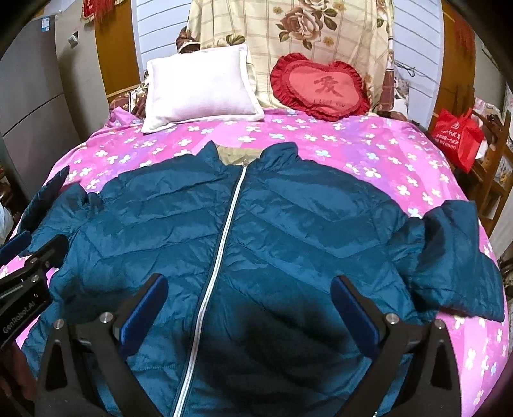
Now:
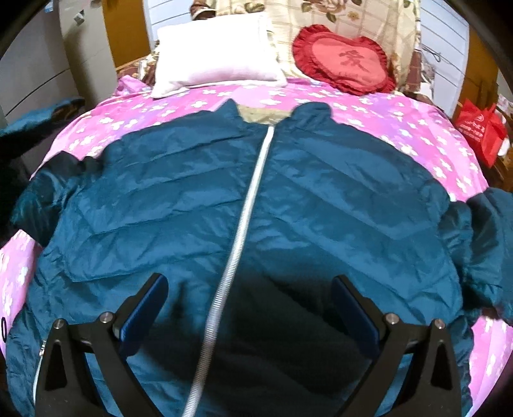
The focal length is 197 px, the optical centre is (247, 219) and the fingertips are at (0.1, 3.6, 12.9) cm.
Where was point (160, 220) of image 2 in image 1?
[158, 248]
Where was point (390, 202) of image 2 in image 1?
[339, 228]
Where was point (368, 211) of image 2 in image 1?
[318, 237]
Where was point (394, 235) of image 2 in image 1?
[341, 255]
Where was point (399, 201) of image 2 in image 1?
[349, 225]
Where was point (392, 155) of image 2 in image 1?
[348, 184]
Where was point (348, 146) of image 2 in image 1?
[306, 182]
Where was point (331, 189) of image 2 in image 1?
[288, 221]
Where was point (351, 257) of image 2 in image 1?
[300, 273]
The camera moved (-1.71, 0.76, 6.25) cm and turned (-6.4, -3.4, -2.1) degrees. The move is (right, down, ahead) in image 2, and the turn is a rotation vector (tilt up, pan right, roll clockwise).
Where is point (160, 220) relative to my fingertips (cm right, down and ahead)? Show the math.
Match in image 1: (158, 248)
Lens distortion: too large to triangulate
Estimated depth ≈ 17.3 cm
Right of the camera ≈ -8.2 cm
Down from the camera ≈ 0.1 cm
Offset = (right, down, depth) - fingertips = (-8.2, 0.1, 17.3) - (0.1, 3.6, 12.9) = (-8.3, -3.5, 4.4) cm
Is that point where the fingertips would close? no
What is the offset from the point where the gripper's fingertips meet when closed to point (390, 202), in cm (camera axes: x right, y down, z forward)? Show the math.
Match in image 1: (339, 228)
Lens distortion: too large to triangulate
Estimated depth ≈ 17.1 cm
Right of the camera ≈ 15.3 cm
Down from the camera ≈ -1.8 cm
Offset = (right, down, depth) - fingertips = (15.3, -1.8, 17.1) - (0.1, 3.6, 12.9) = (15.2, -5.4, 4.2) cm
Is that point where the fingertips would close? no
